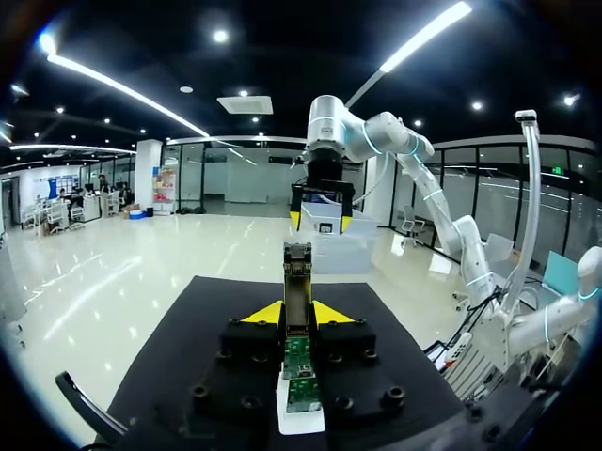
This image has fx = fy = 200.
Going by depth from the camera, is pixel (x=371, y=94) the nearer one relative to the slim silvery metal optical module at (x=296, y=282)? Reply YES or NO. NO
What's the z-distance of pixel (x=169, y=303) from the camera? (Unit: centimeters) 149.9 centimeters
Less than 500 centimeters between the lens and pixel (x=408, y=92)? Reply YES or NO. YES
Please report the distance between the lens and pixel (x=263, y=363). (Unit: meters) 0.065 meters
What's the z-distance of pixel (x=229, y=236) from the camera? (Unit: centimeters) 369.5 centimeters
